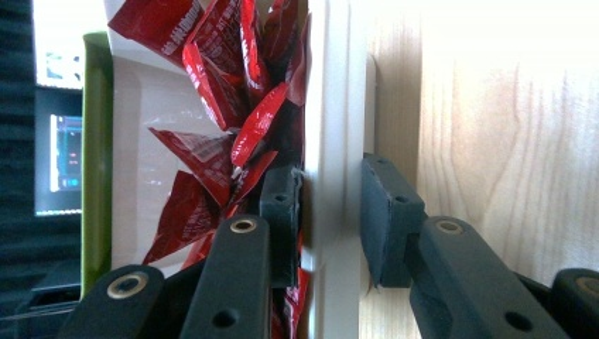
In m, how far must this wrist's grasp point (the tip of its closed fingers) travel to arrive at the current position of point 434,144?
0.047

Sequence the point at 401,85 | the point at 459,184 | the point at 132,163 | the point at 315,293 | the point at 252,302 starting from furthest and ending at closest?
the point at 132,163
the point at 401,85
the point at 459,184
the point at 315,293
the point at 252,302

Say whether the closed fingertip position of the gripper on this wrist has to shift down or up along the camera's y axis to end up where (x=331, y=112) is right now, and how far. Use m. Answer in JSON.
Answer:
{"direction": "up", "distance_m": 0.024}

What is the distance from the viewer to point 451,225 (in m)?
0.072

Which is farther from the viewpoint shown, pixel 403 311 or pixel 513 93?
pixel 403 311

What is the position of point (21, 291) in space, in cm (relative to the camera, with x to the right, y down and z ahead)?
(-158.3, 69.5, 173.8)

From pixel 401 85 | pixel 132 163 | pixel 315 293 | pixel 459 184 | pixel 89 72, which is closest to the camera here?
pixel 315 293

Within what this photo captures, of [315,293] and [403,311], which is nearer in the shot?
[315,293]

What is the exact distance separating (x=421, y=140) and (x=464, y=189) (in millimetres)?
27

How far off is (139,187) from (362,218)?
6.03 inches

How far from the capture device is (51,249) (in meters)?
1.754

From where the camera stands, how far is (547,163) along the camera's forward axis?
85 millimetres

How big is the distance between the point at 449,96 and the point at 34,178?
2011 millimetres

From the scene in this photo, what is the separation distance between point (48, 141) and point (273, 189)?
1902 millimetres

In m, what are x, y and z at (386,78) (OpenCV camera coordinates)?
(0.041, -0.043, 0.144)

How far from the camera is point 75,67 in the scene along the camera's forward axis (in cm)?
142.9

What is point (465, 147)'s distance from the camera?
0.352 feet

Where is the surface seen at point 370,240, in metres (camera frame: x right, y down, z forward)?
(0.020, 0.020, 0.085)

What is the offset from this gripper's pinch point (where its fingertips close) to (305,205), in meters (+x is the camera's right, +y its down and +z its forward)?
(-0.008, 0.003, -0.022)

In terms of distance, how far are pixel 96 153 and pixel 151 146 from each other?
0.033 meters

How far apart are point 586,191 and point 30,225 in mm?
2302

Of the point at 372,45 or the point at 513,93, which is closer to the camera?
the point at 513,93

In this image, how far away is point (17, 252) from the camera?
171.2 cm

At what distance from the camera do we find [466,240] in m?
0.065

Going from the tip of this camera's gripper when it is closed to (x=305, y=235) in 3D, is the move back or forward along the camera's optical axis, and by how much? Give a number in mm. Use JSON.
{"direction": "back", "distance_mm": 23}

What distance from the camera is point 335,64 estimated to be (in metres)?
0.088

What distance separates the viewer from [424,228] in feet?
0.232
